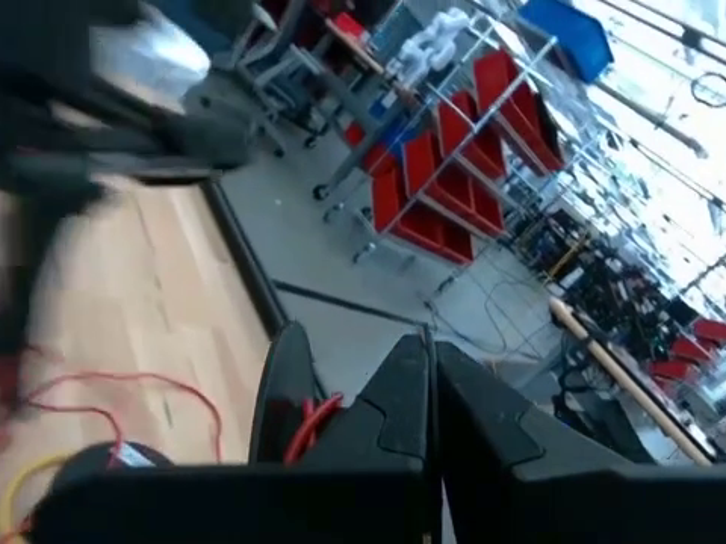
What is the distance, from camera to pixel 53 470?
0.255 meters

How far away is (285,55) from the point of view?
3364 millimetres

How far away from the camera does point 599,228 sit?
4.324m

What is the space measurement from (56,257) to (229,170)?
6.7 centimetres

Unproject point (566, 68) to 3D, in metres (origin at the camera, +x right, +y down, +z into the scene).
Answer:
(1.253, -1.252, 2.954)

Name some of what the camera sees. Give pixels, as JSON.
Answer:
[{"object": "red-orange strand", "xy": [319, 411]}]

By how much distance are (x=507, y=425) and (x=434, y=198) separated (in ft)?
10.298

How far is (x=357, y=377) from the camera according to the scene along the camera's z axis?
209.3 cm

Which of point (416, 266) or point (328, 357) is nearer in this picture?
point (328, 357)

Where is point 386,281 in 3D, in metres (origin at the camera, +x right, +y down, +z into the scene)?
(0.158, 0.066, 3.231)

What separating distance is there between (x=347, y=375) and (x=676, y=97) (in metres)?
3.685

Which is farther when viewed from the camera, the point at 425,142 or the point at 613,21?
the point at 613,21

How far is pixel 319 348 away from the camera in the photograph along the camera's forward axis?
2.054 meters

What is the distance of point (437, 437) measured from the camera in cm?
8.8

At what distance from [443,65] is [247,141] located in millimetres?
3297

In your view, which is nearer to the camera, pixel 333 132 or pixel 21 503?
pixel 21 503

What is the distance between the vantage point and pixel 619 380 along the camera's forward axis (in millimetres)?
1901

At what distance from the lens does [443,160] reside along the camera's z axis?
9.763ft
